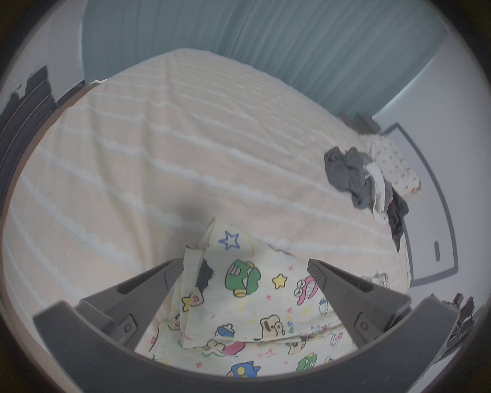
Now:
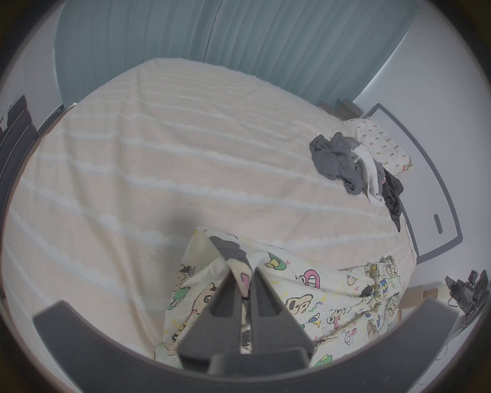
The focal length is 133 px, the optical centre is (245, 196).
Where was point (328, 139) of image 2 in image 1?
[343, 152]
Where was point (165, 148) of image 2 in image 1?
[191, 139]
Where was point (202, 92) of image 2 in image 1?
[228, 90]
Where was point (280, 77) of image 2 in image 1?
[303, 83]
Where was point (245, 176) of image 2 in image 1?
[262, 177]
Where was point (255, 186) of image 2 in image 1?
[270, 187]
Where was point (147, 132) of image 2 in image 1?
[175, 122]
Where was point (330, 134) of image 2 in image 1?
[345, 147]
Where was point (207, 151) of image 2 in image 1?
[230, 148]
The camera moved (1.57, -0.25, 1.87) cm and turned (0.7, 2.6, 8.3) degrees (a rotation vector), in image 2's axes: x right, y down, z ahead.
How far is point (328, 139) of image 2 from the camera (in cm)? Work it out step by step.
In image 1: (343, 152)
Lens distortion: too large to triangulate
Estimated depth ≈ 54.7 cm
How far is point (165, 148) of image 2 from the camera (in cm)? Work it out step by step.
In image 1: (191, 139)
Lens distortion: too large to triangulate
Estimated depth ≈ 20.8 cm
